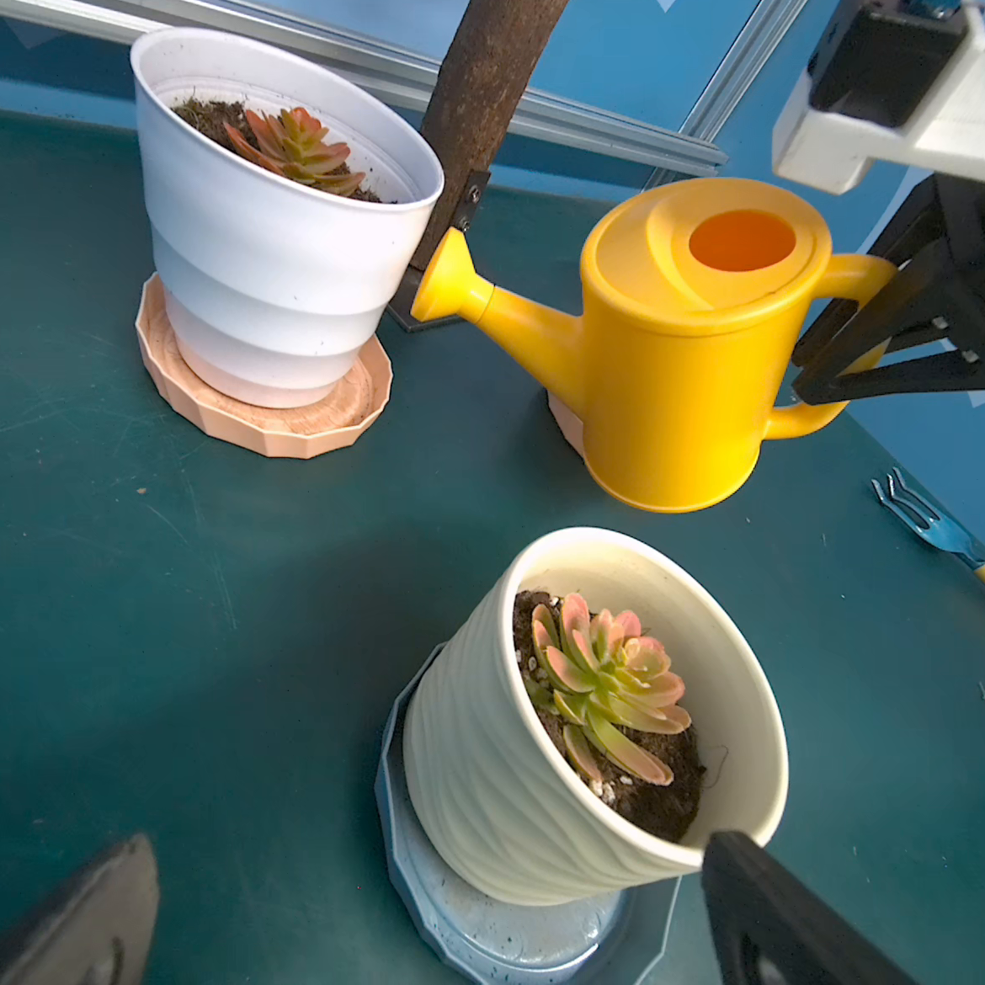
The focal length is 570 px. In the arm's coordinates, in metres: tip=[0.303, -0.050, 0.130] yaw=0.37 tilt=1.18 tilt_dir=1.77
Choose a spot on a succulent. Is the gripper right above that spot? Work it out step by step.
Succulent: pixel (293, 151)
Going straight down, the gripper lands at: (289, 904)
Error right in the picture ≈ -0.057 m
Error up in the picture ≈ 0.242 m
Picture right, in the arm's axes = (cos(yaw), sin(yaw)) = (cos(0.37), sin(0.37)) = (0.932, 0.362)
Picture up, in the arm's axes = (-sin(yaw), cos(yaw)) = (-0.362, 0.932)
Move = error right · picture right + error up · picture up = -0.057 · (0.932, 0.362) + 0.242 · (-0.362, 0.932) = (-0.141, 0.205) m
Goal = tip + move = (0.303, -0.050) + (-0.141, 0.205) = (0.162, 0.155) m
Length of the move = √((-0.141)² + 0.205²) = 0.249 m
Lined up (within 0.02 m)? 0.249 ≥ 0.02, so no
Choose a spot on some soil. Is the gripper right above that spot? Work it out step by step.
Soil: pixel (657, 807)
Going straight down, the gripper lands at: (289, 904)
Error right in the picture ≈ 0.102 m
Error up in the picture ≈ 0.022 m
Picture right, in the arm's axes = (cos(yaw), sin(yaw)) = (cos(0.37), sin(0.37)) = (0.932, 0.362)
Picture up, in the arm's axes = (-sin(yaw), cos(yaw)) = (-0.362, 0.932)
Move = error right · picture right + error up · picture up = 0.102 · (0.932, 0.362) + 0.022 · (-0.362, 0.932) = (0.087, 0.057) m
Goal = tip + move = (0.303, -0.050) + (0.087, 0.057) = (0.390, 0.007) m
Length of the move = √(0.087² + 0.057²) = 0.104 m
Lined up (within 0.02 m)? 0.104 ≥ 0.02, so no
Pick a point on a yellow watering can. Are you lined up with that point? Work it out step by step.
Yellow watering can: pixel (636, 372)
Going straight down, the gripper lands at: (289, 904)
Error right in the picture ≈ 0.103 m
Error up in the picture ≈ 0.176 m
Picture right, in the arm's axes = (cos(yaw), sin(yaw)) = (cos(0.37), sin(0.37)) = (0.932, 0.362)
Picture up, in the arm's axes = (-sin(yaw), cos(yaw)) = (-0.362, 0.932)
Move = error right · picture right + error up · picture up = 0.103 · (0.932, 0.362) + 0.176 · (-0.362, 0.932) = (0.032, 0.201) m
Goal = tip + move = (0.303, -0.050) + (0.032, 0.201) = (0.335, 0.151) m
Length of the move = √(0.032² + 0.201²) = 0.204 m
Lined up (within 0.02 m)? 0.204 ≥ 0.02, so no
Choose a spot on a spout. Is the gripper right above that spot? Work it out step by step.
Spout: pixel (540, 334)
Going straight down, the gripper lands at: (289, 904)
Error right in the picture ≈ 0.073 m
Error up in the picture ≈ 0.217 m
Picture right, in the arm's axes = (cos(yaw), sin(yaw)) = (cos(0.37), sin(0.37)) = (0.932, 0.362)
Picture up, in the arm's axes = (-sin(yaw), cos(yaw)) = (-0.362, 0.932)
Move = error right · picture right + error up · picture up = 0.073 · (0.932, 0.362) + 0.217 · (-0.362, 0.932) = (-0.011, 0.229) m
Goal = tip + move = (0.303, -0.050) + (-0.011, 0.229) = (0.292, 0.179) m
Length of the move = √((-0.011)² + 0.229²) = 0.229 m
Lined up (within 0.02 m)? 0.229 ≥ 0.02, so no
